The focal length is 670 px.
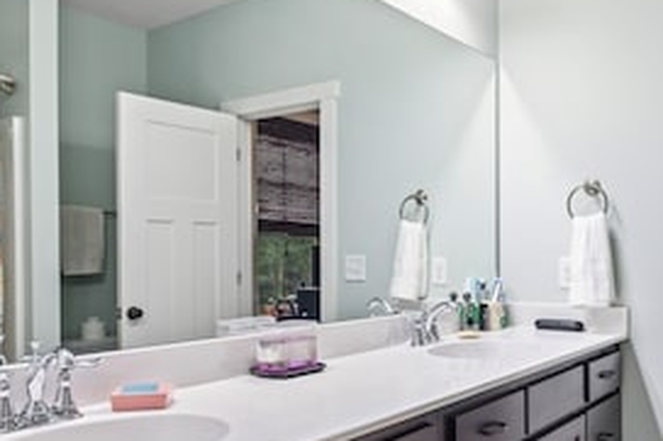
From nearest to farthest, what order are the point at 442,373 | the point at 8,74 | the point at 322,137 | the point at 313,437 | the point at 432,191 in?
the point at 313,437, the point at 8,74, the point at 442,373, the point at 322,137, the point at 432,191

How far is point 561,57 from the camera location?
2.50 m

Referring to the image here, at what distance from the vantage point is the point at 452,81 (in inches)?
98.9

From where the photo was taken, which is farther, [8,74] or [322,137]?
[322,137]

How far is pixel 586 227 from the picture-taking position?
2.31 metres

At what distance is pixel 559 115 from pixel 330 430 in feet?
5.84

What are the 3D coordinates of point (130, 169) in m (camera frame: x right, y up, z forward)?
(-0.42, 0.11, 1.58)

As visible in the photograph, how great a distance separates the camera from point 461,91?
256cm

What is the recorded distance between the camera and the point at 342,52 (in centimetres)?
207

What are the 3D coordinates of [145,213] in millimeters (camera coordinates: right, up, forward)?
(-396, 12, 1585)

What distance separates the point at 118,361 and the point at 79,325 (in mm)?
108

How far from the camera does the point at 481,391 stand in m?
1.51

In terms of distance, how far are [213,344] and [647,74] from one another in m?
1.73

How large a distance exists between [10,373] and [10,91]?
52 centimetres

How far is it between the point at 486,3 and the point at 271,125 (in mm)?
1243

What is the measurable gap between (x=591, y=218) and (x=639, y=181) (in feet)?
0.71

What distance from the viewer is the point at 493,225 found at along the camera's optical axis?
2.63 m

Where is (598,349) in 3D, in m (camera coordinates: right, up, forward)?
(0.88, -0.42, 2.06)

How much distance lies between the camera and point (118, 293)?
4.99 ft

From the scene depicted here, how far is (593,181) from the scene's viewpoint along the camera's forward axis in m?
2.38

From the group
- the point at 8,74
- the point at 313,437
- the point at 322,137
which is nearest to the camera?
the point at 313,437

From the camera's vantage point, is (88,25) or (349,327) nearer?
(88,25)
